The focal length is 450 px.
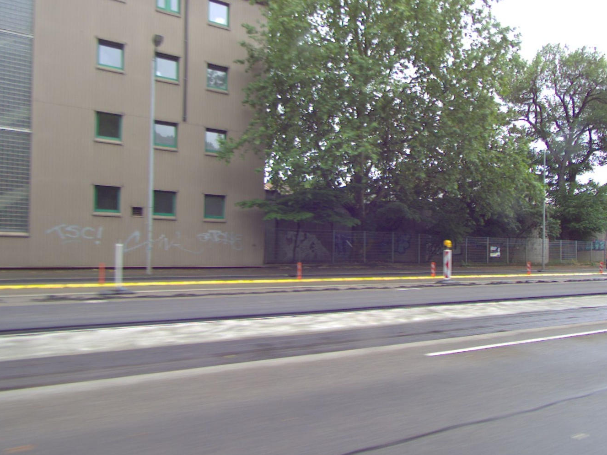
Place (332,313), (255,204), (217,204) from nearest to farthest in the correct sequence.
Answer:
(332,313) < (255,204) < (217,204)

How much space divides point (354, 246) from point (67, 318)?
2528 centimetres

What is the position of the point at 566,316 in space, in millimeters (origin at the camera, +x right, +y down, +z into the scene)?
(5754, 1863, 9408)

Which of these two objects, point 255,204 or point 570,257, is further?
point 570,257

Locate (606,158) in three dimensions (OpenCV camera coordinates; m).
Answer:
(30.59, -6.68, 43.73)

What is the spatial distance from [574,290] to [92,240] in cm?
2198

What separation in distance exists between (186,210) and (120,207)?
11.0 ft

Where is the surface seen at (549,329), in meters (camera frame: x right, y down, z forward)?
(4.42, 1.75, 7.75)

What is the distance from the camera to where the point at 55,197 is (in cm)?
2323

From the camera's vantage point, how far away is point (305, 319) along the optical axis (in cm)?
868

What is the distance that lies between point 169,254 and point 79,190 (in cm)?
538

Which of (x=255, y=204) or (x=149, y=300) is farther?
(x=255, y=204)

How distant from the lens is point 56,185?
76.3ft

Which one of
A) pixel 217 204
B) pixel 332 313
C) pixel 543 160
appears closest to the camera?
pixel 332 313

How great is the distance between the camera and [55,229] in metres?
23.1

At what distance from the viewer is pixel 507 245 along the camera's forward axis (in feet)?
139

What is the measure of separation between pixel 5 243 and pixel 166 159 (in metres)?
8.47

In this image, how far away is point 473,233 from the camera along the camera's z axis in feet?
142

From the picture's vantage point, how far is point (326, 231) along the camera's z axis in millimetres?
33577

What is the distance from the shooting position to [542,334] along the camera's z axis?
7.28m

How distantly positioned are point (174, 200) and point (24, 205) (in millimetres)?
6959

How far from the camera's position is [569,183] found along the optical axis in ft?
146

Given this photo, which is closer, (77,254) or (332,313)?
(332,313)
